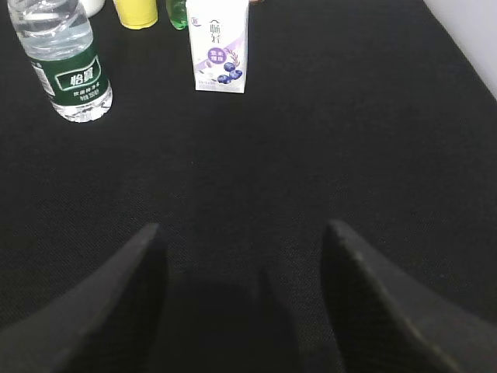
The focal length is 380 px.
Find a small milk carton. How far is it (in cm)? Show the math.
Position in the image: (219, 46)
Edges: (190, 47), (247, 47)
Size in pixels = 247 - 190 = 57 px
Real size ≈ 5.3 cm
Depth = focal length · real size / size in pixels = 380 · 5.3 / 57 = 35.3 cm
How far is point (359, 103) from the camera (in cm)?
37.7
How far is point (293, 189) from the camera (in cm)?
31.1
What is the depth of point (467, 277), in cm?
26.9
